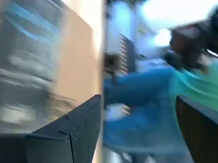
Relative to the jaws, the side-to-side position of the box at (x=16, y=55) is 16 cm left.
